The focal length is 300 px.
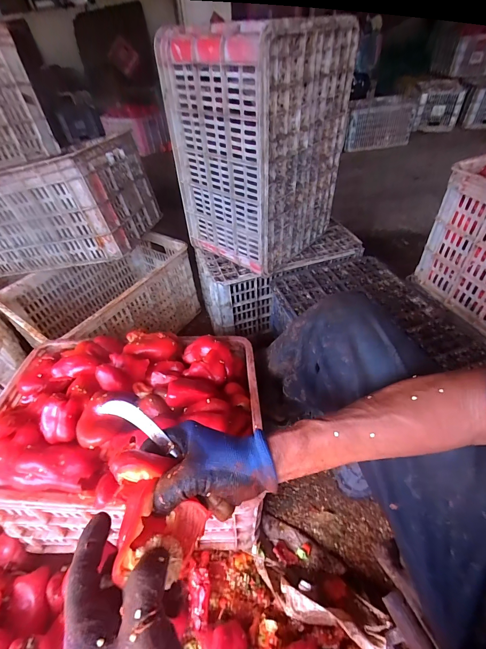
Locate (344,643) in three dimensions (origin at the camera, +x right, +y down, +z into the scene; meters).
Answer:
(0.175, 0.551, 0.521)

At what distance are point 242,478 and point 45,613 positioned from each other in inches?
23.06

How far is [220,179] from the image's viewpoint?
744 millimetres

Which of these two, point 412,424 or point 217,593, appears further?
point 217,593

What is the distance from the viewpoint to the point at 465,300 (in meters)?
0.693

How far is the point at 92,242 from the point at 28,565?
778mm

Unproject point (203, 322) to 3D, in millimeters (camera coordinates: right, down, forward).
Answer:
(-152, -7, 1171)

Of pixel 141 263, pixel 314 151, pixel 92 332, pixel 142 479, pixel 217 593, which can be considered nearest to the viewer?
pixel 142 479

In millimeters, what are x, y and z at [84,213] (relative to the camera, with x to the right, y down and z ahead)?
(-426, -297, 810)

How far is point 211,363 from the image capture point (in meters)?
0.596

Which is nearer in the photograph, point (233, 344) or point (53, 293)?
point (233, 344)

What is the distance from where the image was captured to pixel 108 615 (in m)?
0.230

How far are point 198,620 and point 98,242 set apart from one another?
911 mm

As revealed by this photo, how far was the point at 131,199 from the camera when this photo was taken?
37.22 inches

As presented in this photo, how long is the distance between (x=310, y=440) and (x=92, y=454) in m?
0.363

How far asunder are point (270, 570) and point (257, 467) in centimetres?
46.1

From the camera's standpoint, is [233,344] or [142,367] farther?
[233,344]

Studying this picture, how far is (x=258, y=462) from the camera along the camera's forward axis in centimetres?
30.6

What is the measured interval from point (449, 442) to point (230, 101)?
686 millimetres

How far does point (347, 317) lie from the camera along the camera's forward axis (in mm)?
401

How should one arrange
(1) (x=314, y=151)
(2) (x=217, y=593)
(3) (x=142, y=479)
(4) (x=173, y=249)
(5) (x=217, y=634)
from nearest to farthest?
(3) (x=142, y=479)
(5) (x=217, y=634)
(2) (x=217, y=593)
(1) (x=314, y=151)
(4) (x=173, y=249)

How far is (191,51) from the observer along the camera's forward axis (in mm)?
604

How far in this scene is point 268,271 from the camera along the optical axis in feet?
2.786
